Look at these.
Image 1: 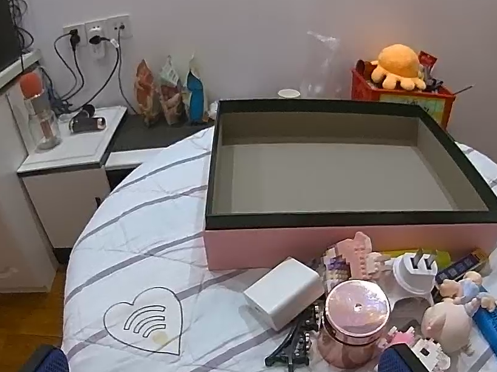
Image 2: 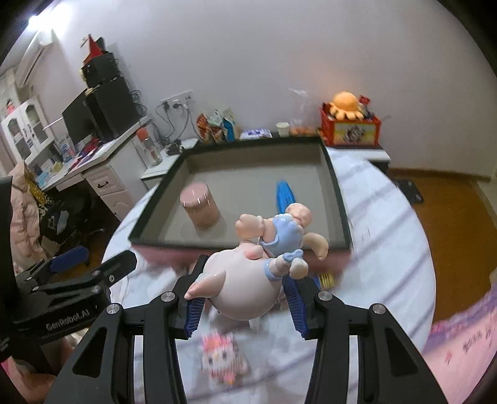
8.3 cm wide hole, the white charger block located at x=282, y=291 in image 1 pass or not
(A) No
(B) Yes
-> B
